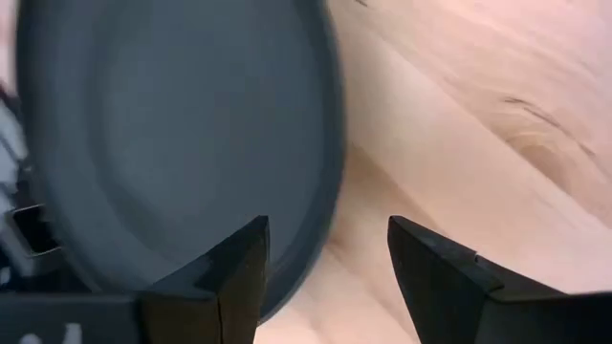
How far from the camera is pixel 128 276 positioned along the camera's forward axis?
0.183 metres

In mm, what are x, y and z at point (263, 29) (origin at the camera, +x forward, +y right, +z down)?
(132, -18, -62)

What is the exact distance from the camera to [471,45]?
0.338 feet

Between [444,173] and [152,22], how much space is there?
6.05 inches

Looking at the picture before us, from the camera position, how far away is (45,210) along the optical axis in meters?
0.197

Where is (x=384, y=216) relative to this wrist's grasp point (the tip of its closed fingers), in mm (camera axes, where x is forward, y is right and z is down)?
(18, 23, -1)

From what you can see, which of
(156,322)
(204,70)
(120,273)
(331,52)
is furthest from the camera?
(120,273)

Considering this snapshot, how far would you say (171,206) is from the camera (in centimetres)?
16.8

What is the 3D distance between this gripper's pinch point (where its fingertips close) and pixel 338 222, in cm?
2.8

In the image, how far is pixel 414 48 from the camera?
0.111m

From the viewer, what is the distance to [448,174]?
114mm

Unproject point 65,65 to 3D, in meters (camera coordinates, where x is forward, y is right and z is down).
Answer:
(0.185, -0.144, -0.065)

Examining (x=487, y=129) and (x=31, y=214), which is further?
(x=31, y=214)

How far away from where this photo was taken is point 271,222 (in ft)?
0.478

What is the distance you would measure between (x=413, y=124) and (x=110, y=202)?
177 millimetres

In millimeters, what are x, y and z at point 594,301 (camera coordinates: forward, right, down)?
(39, 37, 16)

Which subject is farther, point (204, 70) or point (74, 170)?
point (74, 170)

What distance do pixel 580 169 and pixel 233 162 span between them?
0.132 meters

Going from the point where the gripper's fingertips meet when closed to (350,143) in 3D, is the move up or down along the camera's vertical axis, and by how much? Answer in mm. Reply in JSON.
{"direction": "up", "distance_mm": 31}

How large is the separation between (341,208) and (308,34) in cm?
7.4

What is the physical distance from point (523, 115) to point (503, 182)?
2.3cm

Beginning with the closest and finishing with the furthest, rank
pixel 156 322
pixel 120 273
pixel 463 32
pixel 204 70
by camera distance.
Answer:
1. pixel 156 322
2. pixel 463 32
3. pixel 204 70
4. pixel 120 273

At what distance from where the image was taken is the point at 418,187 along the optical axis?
120 mm

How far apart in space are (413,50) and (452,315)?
0.288 ft

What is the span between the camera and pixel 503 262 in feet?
0.365

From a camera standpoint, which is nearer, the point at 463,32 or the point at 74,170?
the point at 463,32

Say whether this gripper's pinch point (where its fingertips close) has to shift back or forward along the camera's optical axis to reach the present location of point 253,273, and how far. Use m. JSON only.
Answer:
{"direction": "back", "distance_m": 0.028}
